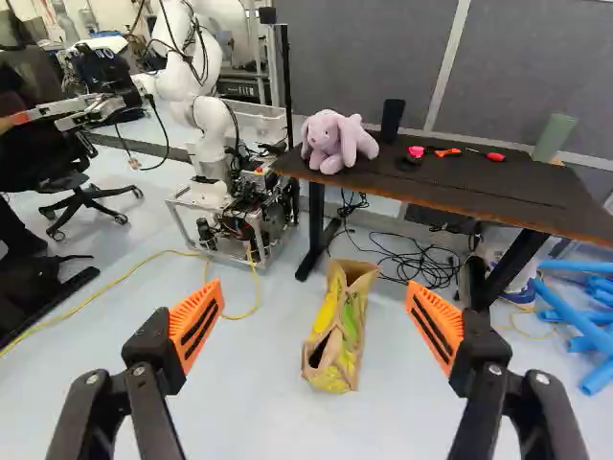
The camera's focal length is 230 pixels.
Input: What's the camera depth reading for the purple plush rabbit, in inches?
Output: 29.6
Input: How wide is the purple plush rabbit from the gripper's point of view, in inches?
Output: 9.2
Input: Checking: how far is the purple plush rabbit from the green cup located at <555, 137>, in inches?
Output: 34.1
Input: Please compare the black cup located at <392, 119> and the dark table and say which is nearer to the camera.
Output: dark table
